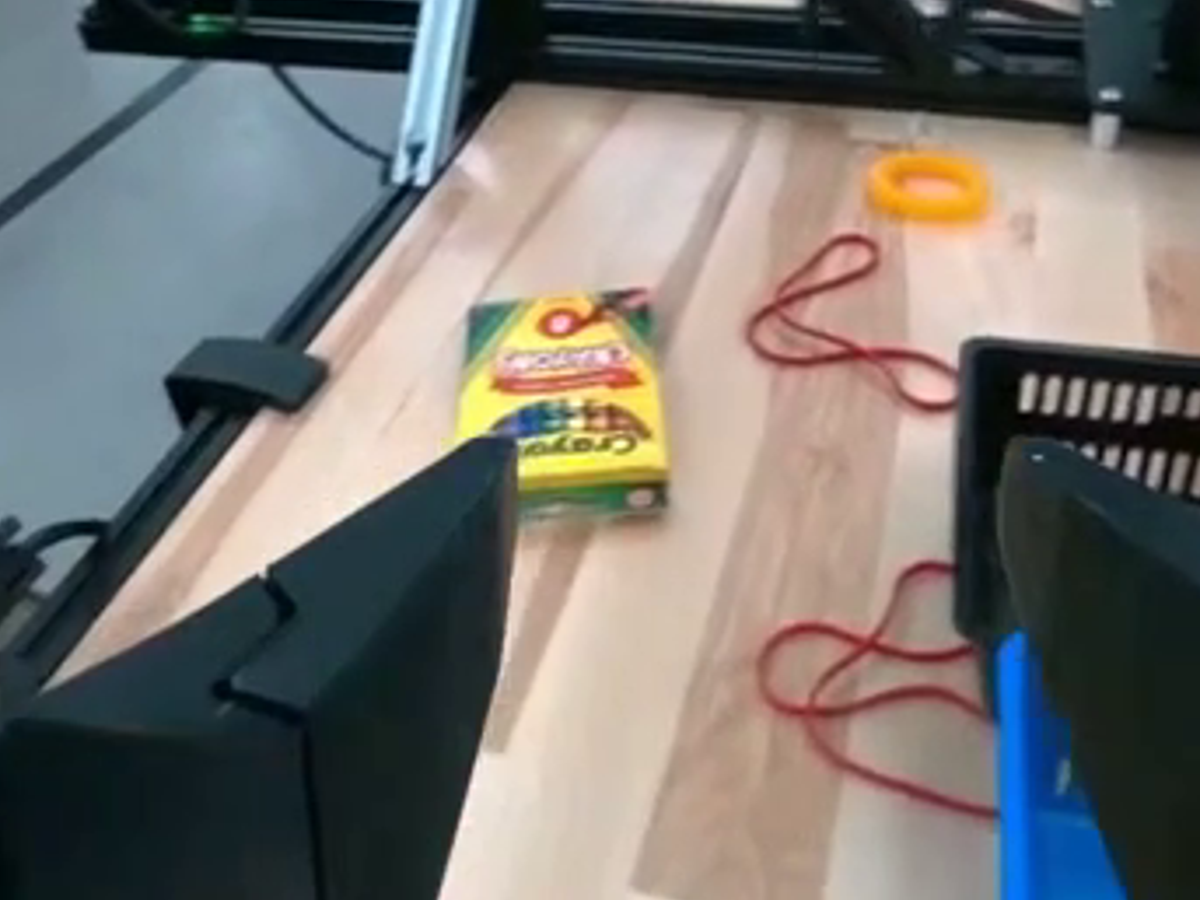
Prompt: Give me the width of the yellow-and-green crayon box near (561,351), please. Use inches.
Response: roughly 2.8 inches

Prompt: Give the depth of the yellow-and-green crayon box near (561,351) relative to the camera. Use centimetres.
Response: roughly 42.5 centimetres

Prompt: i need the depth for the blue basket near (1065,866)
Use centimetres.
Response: roughly 27.1 centimetres

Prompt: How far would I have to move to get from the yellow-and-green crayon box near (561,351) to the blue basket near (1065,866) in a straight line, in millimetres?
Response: roughly 233 millimetres

